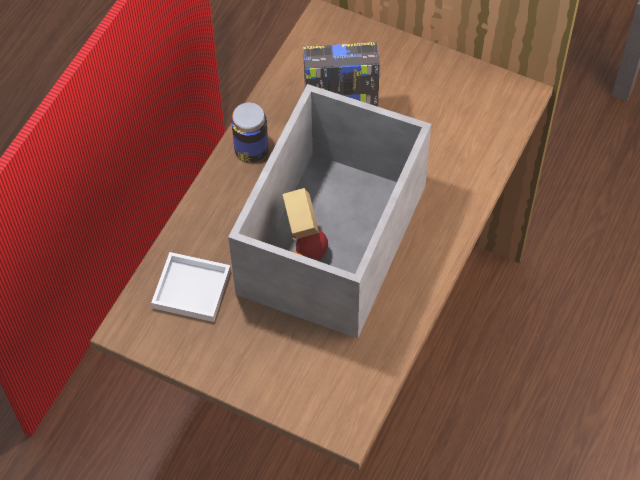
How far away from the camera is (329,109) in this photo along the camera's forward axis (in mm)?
2801

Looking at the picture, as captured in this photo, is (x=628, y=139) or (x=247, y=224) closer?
(x=247, y=224)

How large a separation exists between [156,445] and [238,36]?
128.1cm

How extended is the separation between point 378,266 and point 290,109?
0.502 meters

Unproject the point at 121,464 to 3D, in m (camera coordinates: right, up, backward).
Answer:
(-0.479, -0.542, -3.410)

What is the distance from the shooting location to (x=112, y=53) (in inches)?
119.41

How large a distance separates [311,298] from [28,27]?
5.959 feet

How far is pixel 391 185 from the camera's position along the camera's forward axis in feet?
9.574

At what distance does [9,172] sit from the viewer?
2808mm

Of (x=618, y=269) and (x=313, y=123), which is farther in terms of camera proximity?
(x=618, y=269)

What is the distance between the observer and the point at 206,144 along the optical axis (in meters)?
3.791

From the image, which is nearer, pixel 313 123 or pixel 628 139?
pixel 313 123

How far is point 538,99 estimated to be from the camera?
3032 mm

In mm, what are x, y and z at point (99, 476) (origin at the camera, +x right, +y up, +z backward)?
(-530, -568, -3394)

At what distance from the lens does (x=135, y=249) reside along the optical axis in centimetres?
360.7

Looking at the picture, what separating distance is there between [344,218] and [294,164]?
153 mm

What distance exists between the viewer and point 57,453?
3.426 m

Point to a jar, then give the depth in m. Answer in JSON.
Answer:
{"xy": [250, 132], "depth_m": 2.865}
